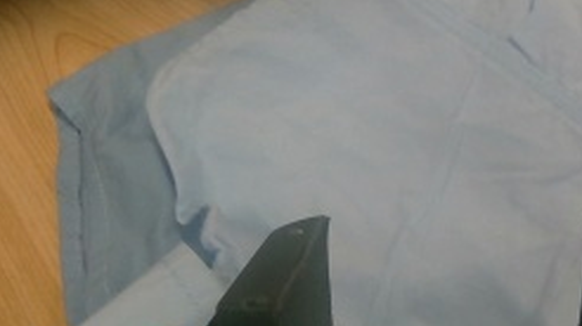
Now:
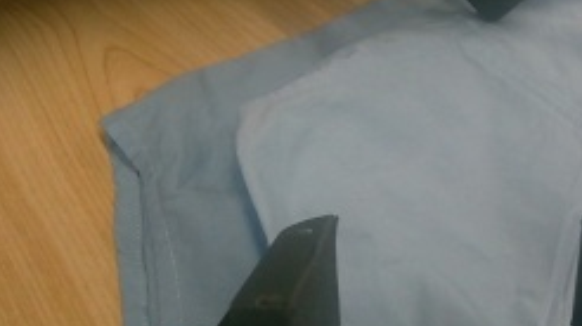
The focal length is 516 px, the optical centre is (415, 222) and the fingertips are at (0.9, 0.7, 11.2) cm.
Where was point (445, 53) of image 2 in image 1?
out of view
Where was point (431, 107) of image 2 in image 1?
[331, 44]
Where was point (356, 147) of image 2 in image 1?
[258, 88]
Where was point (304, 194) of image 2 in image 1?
[209, 131]
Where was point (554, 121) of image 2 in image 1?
[445, 41]
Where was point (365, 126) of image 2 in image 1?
[268, 69]
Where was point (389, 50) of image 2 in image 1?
out of view
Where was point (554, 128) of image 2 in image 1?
[444, 47]
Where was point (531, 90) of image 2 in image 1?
[425, 17]
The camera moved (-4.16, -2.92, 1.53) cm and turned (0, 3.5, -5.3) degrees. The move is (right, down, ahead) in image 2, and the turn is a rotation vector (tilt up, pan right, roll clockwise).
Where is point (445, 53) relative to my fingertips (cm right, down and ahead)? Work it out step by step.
Match in image 1: out of view, so can't triangulate
Estimated depth ≈ 18.6 cm
Right of the camera = (x − centre x) × depth ÷ focal length = (445 − 415) × 18.6 ÷ 516 = 1.1 cm
Down from the camera = (y − centre y) × depth ÷ focal length = (53 − 222) × 18.6 ÷ 516 = -6.1 cm
From the fingertips = (right, down, depth) − fingertips = (1.1, -6.1, 18.6) − (0.9, 0.7, 11.2) = (0.2, -6.8, 7.4) cm
Would the fingertips close on that exact spot? no
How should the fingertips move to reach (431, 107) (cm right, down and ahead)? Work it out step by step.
Match in image 1: (331, 44)
Lens distortion: small
Without the rotation = (331, 44) rotated by (0, -3.5, 5.3) degrees = (315, 34)
Parallax in x = 315 − 431 = -116 px
Pixels from centre = 315 − 415 = -100 px
Depth = (focal length × move right − pixels from centre × move ahead) ÷ parallax = (516 × (-4.16) − (-100) × 1.53) ÷ (-116) = (-2146.56 − (-153)) ÷ (-116) = -1993.56 ÷ (-116) = 17.2 cm
Right of the camera = (x − centre x) × depth ÷ focal length = (431 − 415) × 17.2 ÷ 516 = 0.5 cm
Down from the camera = (y − centre y) × depth ÷ focal length = (107 − 222) × 17.2 ÷ 516 = -3.8 cm
From the fingertips = (right, down, depth) − fingertips = (0.5, -3.8, 17.2) − (0.9, 0.7, 11.2) = (-0.4, -4.5, 6.0) cm
Would the fingertips close on that exact spot? no
